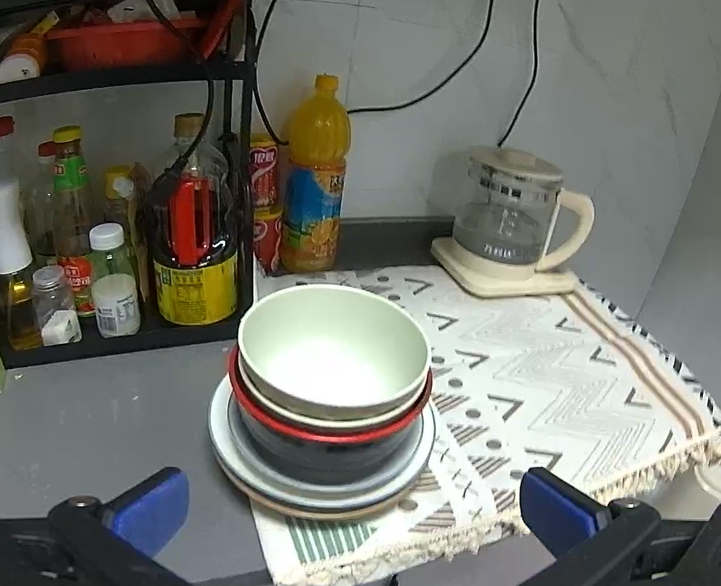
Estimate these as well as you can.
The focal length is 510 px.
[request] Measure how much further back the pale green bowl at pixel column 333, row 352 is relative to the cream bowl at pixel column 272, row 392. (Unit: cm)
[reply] 11.4cm
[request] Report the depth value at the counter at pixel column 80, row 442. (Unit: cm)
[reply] 42.7cm
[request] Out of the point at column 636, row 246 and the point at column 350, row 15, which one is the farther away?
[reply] the point at column 636, row 246
